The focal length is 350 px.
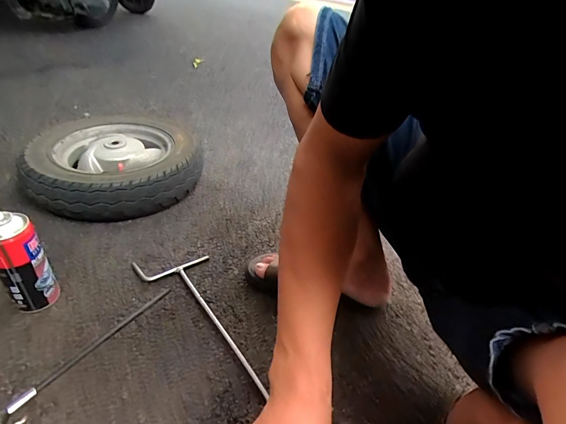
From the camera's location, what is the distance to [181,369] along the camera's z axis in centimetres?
51.5

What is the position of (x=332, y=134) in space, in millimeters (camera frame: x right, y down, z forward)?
(49, -77, 345)

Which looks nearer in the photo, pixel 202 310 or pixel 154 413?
pixel 154 413

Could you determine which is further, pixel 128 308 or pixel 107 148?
pixel 107 148

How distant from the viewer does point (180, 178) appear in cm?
79.9

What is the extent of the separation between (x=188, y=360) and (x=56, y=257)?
34.1cm

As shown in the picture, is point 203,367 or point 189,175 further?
point 189,175

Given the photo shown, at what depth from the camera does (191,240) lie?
73.8cm

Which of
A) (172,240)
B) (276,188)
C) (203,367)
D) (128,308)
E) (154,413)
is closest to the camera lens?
(154,413)

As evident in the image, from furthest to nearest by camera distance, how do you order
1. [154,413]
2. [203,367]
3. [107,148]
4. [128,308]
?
[107,148] > [128,308] > [203,367] > [154,413]

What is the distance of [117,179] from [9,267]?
27.7 cm

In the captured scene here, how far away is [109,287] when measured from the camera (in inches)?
24.46

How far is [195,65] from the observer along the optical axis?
1849 millimetres

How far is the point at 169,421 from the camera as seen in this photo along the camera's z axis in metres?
0.456

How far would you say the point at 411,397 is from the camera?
0.510 metres

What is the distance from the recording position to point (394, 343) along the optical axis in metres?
0.587

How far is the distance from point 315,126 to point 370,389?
0.397m

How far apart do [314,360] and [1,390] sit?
1.469 feet

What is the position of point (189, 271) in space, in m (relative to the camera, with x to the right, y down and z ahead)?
(-0.179, 0.113, 0.664)

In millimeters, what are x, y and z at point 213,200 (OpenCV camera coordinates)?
(-173, -28, 858)

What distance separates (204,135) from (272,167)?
0.284 meters

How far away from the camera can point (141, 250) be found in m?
0.695

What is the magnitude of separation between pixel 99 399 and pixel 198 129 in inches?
34.90
